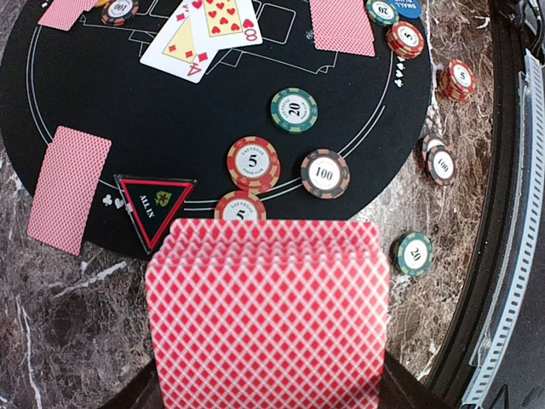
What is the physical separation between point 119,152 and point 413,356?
1.102 feet

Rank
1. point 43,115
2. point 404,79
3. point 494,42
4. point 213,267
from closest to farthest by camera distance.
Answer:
1. point 213,267
2. point 43,115
3. point 404,79
4. point 494,42

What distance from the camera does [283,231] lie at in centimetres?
8.4

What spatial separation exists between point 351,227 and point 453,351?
0.289 m

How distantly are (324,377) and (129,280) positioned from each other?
0.198 m

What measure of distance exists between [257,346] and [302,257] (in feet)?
0.083

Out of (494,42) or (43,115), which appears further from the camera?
(494,42)

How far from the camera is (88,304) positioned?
213 millimetres

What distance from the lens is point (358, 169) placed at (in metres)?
0.242

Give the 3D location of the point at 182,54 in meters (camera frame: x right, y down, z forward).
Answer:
(-0.074, -0.136, 0.231)

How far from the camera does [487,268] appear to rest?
0.257 metres

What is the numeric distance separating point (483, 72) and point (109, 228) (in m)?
0.451

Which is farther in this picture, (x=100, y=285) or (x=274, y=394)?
(x=100, y=285)

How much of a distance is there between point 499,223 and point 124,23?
457 mm

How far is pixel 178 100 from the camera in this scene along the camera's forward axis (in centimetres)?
22.9

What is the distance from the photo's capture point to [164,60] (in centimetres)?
23.0

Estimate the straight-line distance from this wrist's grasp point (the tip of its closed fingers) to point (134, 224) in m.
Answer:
0.168

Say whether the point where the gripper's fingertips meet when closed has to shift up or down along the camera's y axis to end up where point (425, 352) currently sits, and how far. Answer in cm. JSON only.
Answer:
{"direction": "down", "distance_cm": 9.7}

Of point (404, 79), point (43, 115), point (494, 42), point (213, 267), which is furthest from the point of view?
point (494, 42)

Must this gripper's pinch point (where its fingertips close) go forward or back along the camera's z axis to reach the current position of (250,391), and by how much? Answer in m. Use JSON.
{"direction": "back", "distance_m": 0.025}

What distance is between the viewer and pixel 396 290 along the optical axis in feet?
0.799

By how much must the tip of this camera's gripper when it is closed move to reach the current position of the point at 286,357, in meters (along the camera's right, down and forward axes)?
(0.003, -0.015, -0.024)

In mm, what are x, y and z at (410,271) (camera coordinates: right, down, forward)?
(130, 59, 235)

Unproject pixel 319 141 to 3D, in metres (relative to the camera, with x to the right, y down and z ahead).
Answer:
(0.046, -0.054, 0.240)

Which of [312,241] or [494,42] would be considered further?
[494,42]

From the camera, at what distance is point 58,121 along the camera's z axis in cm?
21.6

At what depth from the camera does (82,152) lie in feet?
0.711
